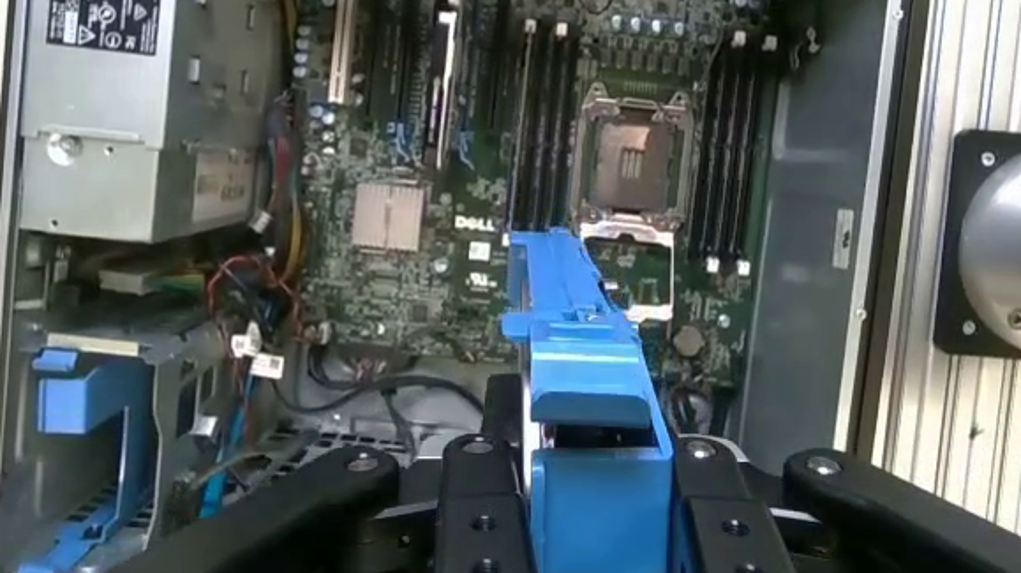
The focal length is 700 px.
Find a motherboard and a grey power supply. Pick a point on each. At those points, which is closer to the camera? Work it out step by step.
Motherboard: pixel (529, 110), depth ≈ 46.7 cm
Grey power supply: pixel (115, 22), depth ≈ 32.0 cm
Compare the depths: 32.0 < 46.7
Answer: grey power supply
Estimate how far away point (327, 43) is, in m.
0.464
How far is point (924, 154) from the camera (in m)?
0.498
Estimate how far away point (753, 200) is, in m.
0.474
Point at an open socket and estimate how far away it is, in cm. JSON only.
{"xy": [632, 154], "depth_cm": 47.0}
